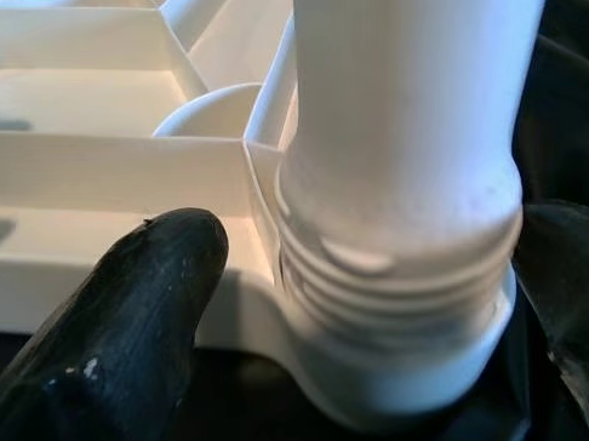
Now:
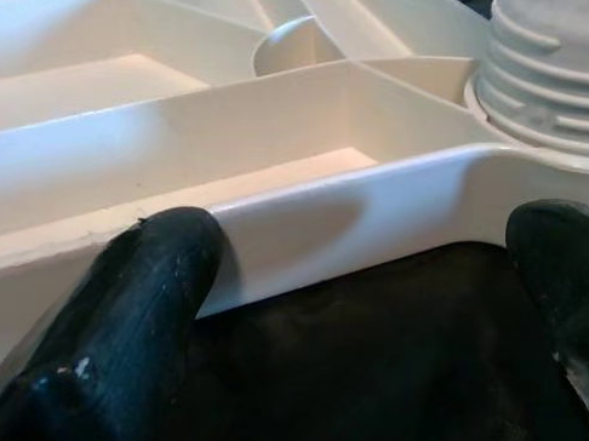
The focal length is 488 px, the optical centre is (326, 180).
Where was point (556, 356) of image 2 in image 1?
on the gripper
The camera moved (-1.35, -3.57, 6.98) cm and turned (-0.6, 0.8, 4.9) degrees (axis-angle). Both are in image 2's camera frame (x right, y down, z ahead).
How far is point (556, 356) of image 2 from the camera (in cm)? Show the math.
In image 1: it moves with the camera, so can't triangulate
Estimated depth: about 8.2 cm
